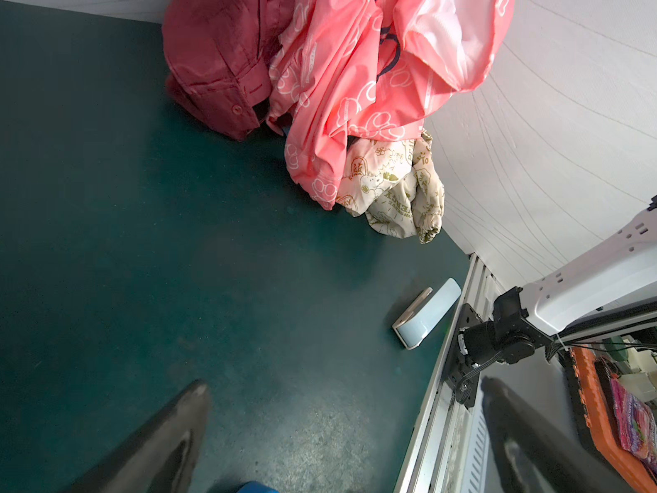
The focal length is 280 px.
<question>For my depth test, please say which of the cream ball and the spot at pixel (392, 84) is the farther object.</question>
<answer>The camera can't see the cream ball from here.</answer>
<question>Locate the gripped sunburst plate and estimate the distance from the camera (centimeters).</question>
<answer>I'd need a view that shows the gripped sunburst plate, and this one doesn't.</answer>
<question>Give a pixel on the cream printed cloth, and its distance along the optical axis in centimeters.</question>
<answer>(396, 188), 43.5 cm</answer>
